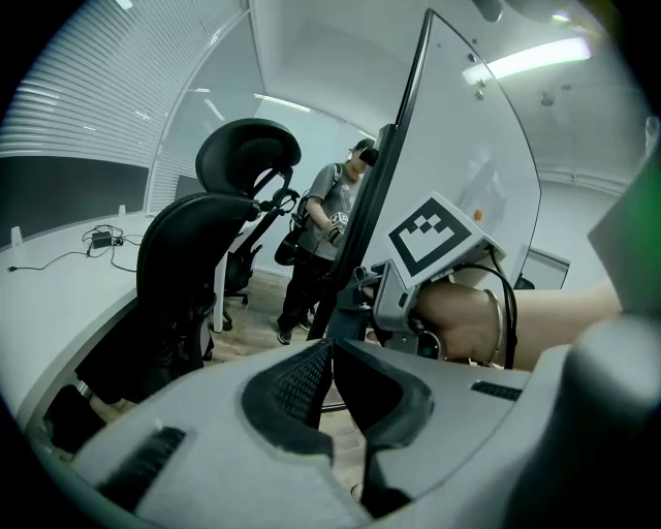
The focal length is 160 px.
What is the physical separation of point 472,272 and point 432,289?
1.47 inches

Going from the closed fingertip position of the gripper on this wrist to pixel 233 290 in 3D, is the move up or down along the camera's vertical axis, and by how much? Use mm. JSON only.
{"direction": "down", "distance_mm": 134}

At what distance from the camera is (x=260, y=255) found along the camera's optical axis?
1959mm

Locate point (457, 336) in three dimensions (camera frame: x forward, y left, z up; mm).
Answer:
(95, -97, -55)

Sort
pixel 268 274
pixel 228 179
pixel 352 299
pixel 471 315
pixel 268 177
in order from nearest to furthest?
pixel 471 315 → pixel 352 299 → pixel 228 179 → pixel 268 177 → pixel 268 274

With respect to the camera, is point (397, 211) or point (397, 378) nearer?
point (397, 378)

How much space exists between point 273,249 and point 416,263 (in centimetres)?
205.3

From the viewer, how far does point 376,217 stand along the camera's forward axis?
22.9 centimetres

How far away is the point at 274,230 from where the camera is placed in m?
1.900

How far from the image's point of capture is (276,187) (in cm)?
176.2

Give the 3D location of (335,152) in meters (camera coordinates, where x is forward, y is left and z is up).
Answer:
(1.790, -0.059, 1.486)

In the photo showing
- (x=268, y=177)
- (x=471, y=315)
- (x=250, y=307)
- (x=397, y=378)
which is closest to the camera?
(x=397, y=378)

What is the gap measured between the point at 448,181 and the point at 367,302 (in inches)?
11.65

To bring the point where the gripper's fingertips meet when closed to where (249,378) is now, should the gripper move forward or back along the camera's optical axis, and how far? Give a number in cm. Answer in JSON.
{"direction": "back", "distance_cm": 5.4}

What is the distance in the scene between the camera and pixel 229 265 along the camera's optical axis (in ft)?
3.074

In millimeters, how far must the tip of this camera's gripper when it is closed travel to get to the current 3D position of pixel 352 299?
73

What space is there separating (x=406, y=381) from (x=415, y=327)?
63 millimetres

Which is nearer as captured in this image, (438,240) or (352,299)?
(438,240)

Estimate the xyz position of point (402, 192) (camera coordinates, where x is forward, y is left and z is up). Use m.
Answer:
(0.230, -0.118, 0.119)

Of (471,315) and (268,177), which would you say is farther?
(268,177)

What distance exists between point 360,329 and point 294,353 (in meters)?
0.100

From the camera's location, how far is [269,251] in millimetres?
1970

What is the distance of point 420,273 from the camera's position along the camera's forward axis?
0.100 meters

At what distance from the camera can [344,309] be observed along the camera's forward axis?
189 mm

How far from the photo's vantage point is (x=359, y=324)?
0.164m

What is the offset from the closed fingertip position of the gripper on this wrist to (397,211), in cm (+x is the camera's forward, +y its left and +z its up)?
(12.9, -10.2, 14.3)

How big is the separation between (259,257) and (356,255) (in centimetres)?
198.7
